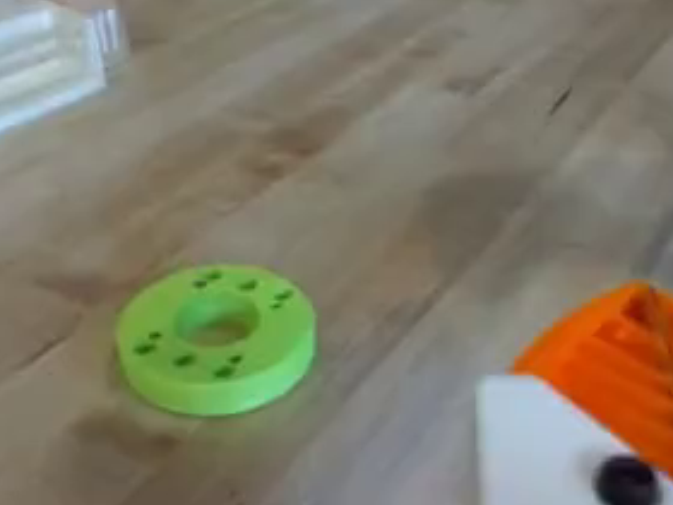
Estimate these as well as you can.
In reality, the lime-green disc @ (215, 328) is 9 centimeters wide.
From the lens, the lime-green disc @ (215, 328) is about 42 centimeters away.
